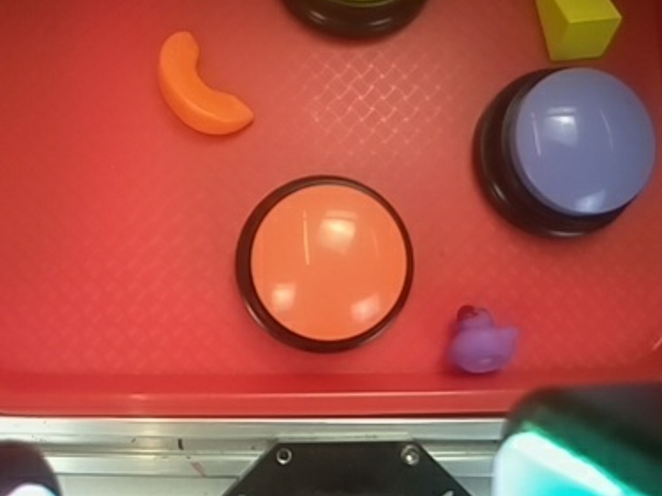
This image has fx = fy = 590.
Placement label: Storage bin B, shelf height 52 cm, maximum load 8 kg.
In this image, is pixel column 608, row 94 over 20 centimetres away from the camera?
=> Yes
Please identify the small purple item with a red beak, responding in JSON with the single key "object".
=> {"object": "toy duck"}
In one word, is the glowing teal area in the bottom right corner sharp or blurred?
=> Blurred
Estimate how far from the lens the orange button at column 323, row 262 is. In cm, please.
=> 27.4
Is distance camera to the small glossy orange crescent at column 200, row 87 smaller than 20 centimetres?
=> No
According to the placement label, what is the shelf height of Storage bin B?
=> The shelf height of Storage bin B is 52 cm.
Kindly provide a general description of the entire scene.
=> A red tray with a textured surface holds several round, dome-topped buttons with dark bases, along with an orange crescent, a yellow block and a small purple toy. Beyond the tray's lower edge is a metallic strip, and dark parts of the gripper appear along the bottom of the image.
